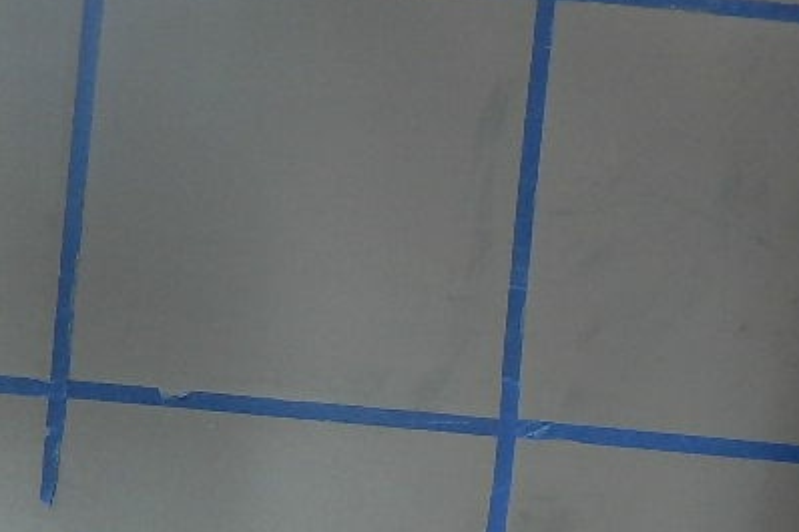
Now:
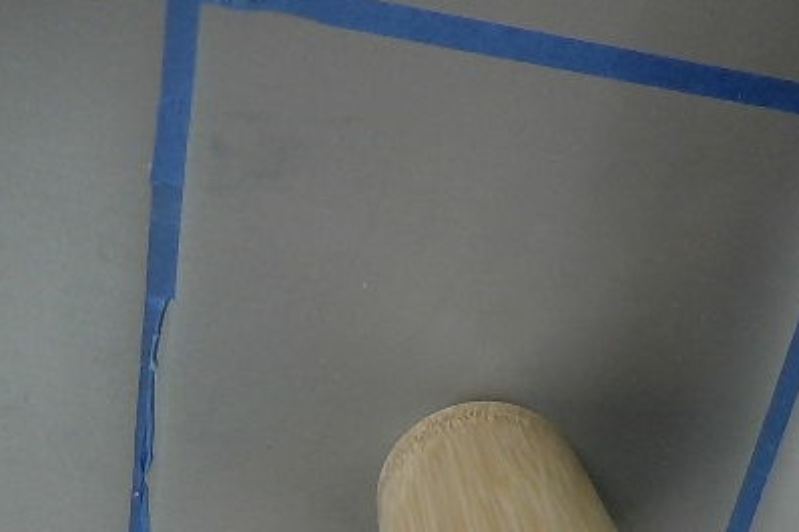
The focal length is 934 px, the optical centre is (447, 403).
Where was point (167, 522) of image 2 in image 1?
out of view
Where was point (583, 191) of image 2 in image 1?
[750, 527]
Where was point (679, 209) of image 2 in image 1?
out of view
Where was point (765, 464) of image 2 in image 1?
out of view
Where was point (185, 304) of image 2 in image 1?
out of view
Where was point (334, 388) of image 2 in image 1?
out of view
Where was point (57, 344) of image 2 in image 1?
out of view
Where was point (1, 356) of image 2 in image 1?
out of view
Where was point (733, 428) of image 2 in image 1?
out of view
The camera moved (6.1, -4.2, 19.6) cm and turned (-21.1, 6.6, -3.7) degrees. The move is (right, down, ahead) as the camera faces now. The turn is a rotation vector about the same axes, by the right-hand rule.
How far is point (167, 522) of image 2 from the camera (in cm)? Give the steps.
In image 1: out of view, so can't triangulate
Depth ≈ 35.9 cm
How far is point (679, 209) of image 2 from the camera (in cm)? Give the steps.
In image 1: out of view, so can't triangulate
Depth ≈ 33.0 cm
